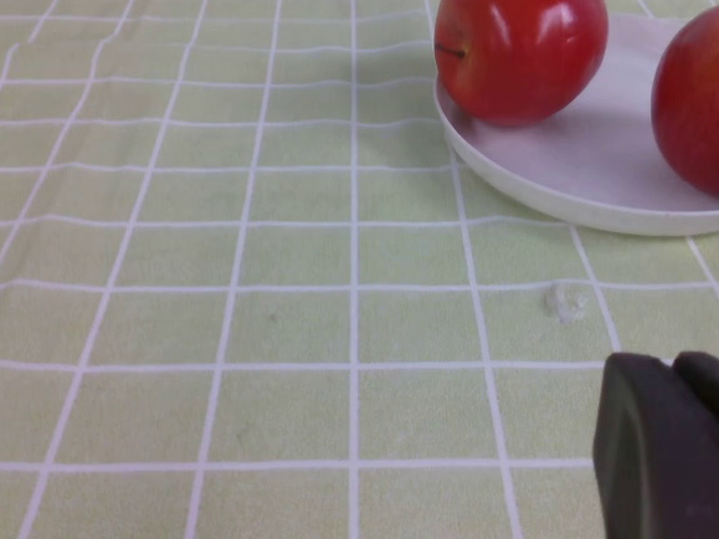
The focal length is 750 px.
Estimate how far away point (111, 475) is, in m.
0.234
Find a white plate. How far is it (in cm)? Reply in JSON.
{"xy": [587, 167], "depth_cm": 35.6}
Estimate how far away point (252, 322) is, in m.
0.282
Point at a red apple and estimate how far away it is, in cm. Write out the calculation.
Location: (522, 22)
Edges: (435, 37), (606, 37)
Apparent span = 606 - 435 = 171 px
Real span ~ 7.8 cm
Depth = focal length * real span / apparent span = 750 * 7.8 / 171 = 34.2 cm
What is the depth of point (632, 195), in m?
0.340
